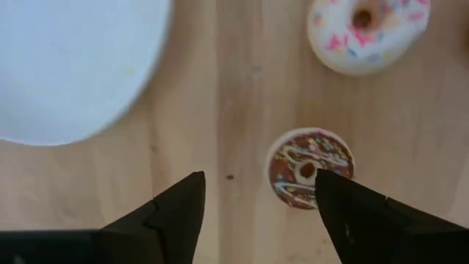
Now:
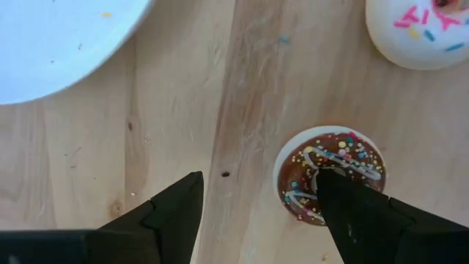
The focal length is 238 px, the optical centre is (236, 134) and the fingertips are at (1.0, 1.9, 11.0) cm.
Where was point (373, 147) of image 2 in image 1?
[338, 140]
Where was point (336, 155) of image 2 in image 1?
[308, 150]
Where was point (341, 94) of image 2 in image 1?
[307, 103]
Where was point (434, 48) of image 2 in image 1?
[361, 61]
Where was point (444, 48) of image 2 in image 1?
[367, 60]
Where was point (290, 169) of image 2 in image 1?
[275, 165]
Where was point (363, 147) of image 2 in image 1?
[328, 141]
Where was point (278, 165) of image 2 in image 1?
[267, 164]
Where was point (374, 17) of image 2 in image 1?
[313, 45]
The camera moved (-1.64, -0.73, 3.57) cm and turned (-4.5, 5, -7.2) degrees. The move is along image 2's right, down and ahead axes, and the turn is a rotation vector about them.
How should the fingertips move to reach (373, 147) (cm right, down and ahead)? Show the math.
In image 1: (338, 140)
Lens distortion: small
Without the rotation = (338, 140) rotated by (4.5, -5, 7.2) degrees = (314, 132)
Parallax in x = 314 - 373 = -59 px
Pixels from centre = 314 - 236 = 78 px
Depth = (focal length * move right - pixels from centre * move ahead) / parallax = (238 * (-1.64) - 78 * 3.57) / (-59) = (-390.32 - 278.46) / (-59) = -668.78 / (-59) = 11.3 cm
Right of the camera = (x - centre x) * depth / focal length = (373 - 236) * 11.3 / 238 = 6.5 cm
Down from the camera = (y - centre y) * depth / focal length = (147 - 134) * 11.3 / 238 = 0.6 cm
From the fingertips = (right, down, depth) - fingertips = (6.5, 0.6, 11.3) - (1.0, 1.9, 11.0) = (5.5, -1.3, 0.3) cm
Between the fingers? no
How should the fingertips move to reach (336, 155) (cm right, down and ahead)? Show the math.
In image 1: (308, 150)
Lens distortion: small
Without the rotation = (308, 150) rotated by (4.5, -5, 7.2) degrees = (284, 139)
Parallax in x = 284 - 336 = -52 px
Pixels from centre = 284 - 236 = 48 px
Depth = (focal length * move right - pixels from centre * move ahead) / parallax = (238 * (-1.64) - 48 * 3.57) / (-52) = (-390.32 - 171.36) / (-52) = -561.68 / (-52) = 10.8 cm
Right of the camera = (x - centre x) * depth / focal length = (336 - 236) * 10.8 / 238 = 4.5 cm
Down from the camera = (y - centre y) * depth / focal length = (155 - 134) * 10.8 / 238 = 1.0 cm
From the fingertips = (right, down, depth) - fingertips = (4.5, 1.0, 10.8) - (1.0, 1.9, 11.0) = (3.5, -0.9, -0.2) cm
Between the fingers? maybe
